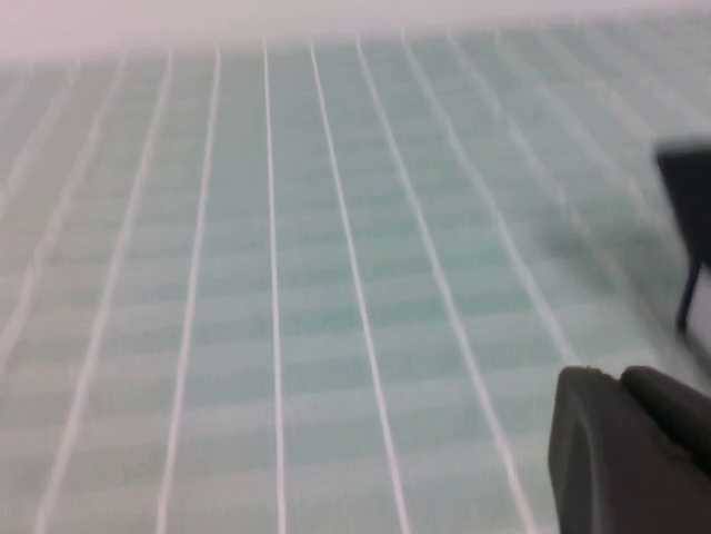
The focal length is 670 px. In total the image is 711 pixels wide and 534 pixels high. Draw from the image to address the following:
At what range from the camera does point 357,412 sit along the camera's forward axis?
0.307 m

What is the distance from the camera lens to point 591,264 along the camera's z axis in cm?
38.8

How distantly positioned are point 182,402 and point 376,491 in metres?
0.105

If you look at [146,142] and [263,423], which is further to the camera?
[146,142]

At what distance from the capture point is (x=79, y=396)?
1.068 ft

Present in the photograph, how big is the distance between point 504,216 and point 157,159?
0.277 metres

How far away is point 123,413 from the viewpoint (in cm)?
31.4

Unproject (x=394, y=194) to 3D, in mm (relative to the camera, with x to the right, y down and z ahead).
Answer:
(30, -58, 468)

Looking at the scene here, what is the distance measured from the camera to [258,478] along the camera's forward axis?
0.920 ft

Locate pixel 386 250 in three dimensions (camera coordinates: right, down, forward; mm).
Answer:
(21, -16, 413)

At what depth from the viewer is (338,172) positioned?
499mm

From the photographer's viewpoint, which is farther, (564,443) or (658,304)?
(658,304)

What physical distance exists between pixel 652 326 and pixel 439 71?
0.391m

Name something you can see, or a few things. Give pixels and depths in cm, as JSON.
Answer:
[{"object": "case", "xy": [691, 184], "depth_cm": 32.6}]

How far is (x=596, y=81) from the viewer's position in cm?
60.9

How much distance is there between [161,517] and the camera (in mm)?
268

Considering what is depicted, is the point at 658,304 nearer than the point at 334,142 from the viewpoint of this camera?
Yes

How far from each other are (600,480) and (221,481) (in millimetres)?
230
